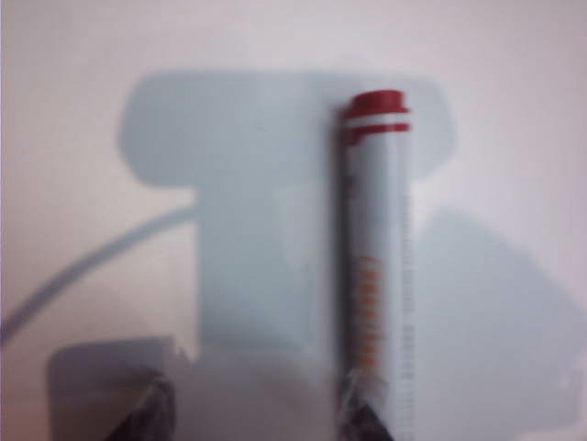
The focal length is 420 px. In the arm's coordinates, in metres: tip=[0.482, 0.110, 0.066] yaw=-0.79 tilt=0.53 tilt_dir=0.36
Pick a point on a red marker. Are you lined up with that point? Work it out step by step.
Red marker: at (376, 257)
Going straight down, the gripper lands at: (249, 344)
Offset right in the image ≈ 0.030 m
Offset up in the image ≈ 0.026 m
Image right, in the arm's axes = (cos(yaw), sin(yaw)) = (cos(-0.79), sin(-0.79)) = (0.704, -0.710)
Image up, in the arm's axes = (-sin(yaw), cos(yaw)) = (0.710, 0.704)
Move = offset right × image right + offset up × image up = 0.030 × (0.704, -0.710) + 0.026 × (0.710, 0.704) = (0.040, -0.003) m
Goal = tip + move = (0.482, 0.110) + (0.040, -0.003) = (0.522, 0.107) m
Distance to move = √(0.040² + (-0.003)²) = 0.040 m
Lined up (within 0.02 m)? 0.040 ≥ 0.02, so no
